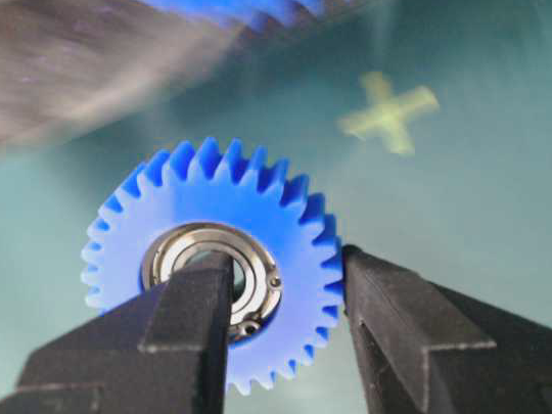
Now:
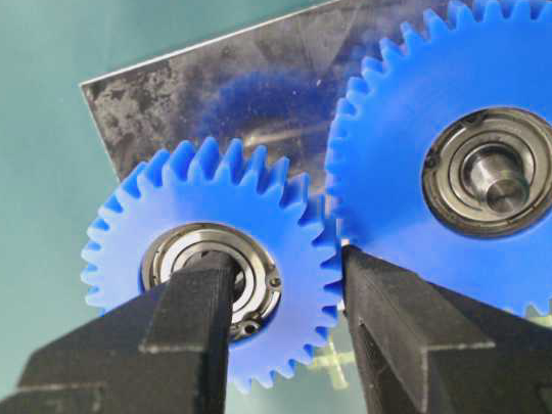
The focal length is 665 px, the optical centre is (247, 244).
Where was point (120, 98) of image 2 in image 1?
out of view
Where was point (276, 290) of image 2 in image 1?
moved
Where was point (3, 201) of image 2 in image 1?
out of view
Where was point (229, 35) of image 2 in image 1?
out of view
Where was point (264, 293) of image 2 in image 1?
moved
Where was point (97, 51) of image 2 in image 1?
out of view
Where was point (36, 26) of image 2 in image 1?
out of view
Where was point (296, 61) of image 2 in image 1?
out of view
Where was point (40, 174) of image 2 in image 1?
out of view
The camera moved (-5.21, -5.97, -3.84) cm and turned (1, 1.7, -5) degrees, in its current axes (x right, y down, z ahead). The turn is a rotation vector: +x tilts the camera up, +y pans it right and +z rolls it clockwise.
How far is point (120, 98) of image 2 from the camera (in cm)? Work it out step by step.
Match in image 1: out of view, so can't triangulate
Depth by eye ≈ 21.3 cm
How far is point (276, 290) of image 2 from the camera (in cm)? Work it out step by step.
Match in image 1: it moved, so can't triangulate
Depth by eye ≈ 17.1 cm
